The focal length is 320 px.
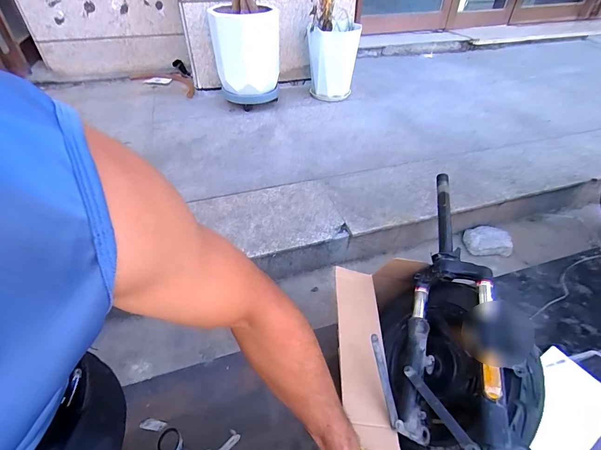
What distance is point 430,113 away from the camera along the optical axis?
1.636 metres

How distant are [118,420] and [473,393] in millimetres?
585

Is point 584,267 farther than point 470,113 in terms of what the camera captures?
No

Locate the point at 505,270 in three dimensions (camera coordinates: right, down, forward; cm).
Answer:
(69.7, 15.6, 109.3)

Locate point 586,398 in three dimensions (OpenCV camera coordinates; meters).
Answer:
(0.694, 0.420, 0.779)

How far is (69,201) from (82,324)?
0.073 m

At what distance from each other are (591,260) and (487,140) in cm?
62.7

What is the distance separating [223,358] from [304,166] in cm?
74.8

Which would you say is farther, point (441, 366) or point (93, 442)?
point (441, 366)

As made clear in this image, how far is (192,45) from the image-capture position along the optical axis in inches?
64.42

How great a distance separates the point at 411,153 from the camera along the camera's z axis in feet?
4.420

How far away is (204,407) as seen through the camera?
0.791m

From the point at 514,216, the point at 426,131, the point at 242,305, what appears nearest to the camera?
the point at 242,305

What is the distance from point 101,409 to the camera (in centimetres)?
41.5

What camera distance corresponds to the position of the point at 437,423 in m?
0.597

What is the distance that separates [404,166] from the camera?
1.271m

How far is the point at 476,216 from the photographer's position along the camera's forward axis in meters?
1.182

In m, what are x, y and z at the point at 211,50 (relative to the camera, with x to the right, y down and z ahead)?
(-0.439, -0.863, 1.591)

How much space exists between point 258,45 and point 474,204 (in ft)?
3.645

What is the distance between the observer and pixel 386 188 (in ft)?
3.922

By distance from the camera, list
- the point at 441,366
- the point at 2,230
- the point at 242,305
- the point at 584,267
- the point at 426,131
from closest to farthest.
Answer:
the point at 2,230 < the point at 242,305 < the point at 441,366 < the point at 584,267 < the point at 426,131

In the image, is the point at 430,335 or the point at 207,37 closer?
the point at 430,335

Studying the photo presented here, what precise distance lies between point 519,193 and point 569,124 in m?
0.798
